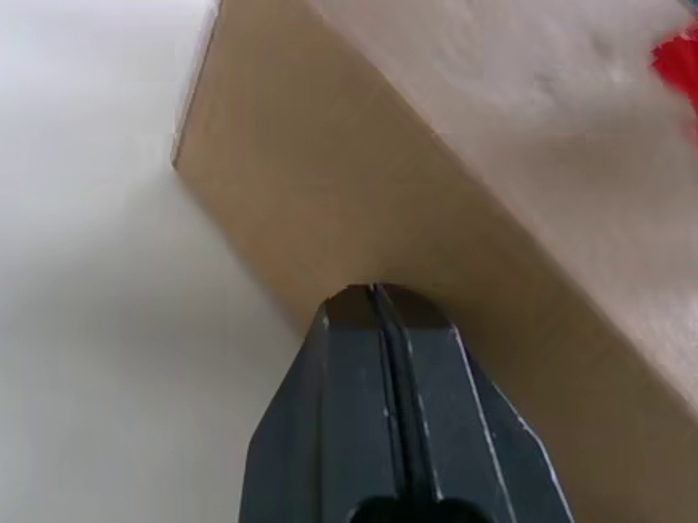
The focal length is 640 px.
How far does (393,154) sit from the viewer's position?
0.287 feet

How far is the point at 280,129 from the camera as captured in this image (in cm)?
10.0

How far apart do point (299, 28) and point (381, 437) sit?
0.195 feet

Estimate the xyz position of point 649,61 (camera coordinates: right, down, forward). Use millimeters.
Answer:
(54, -36, 114)

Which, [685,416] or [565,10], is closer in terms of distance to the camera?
[685,416]

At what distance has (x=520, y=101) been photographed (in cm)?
9.4

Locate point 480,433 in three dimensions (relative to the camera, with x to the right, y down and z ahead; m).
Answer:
(0.013, 0.017, 0.063)

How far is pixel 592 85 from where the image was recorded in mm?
104

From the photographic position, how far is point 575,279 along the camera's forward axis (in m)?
0.079

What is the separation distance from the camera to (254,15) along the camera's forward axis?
0.311 ft

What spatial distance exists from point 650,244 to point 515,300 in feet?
0.070

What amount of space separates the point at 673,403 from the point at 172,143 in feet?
0.321

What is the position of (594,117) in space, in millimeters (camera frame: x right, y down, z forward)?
(38, -22, 99)

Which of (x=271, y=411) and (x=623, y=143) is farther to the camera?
(x=623, y=143)

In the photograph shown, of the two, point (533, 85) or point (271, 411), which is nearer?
point (271, 411)

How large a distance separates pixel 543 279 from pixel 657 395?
0.062 ft

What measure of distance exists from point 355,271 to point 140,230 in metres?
0.045

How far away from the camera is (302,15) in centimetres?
8.9

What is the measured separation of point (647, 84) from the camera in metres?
0.110

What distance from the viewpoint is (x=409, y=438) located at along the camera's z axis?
6.2cm
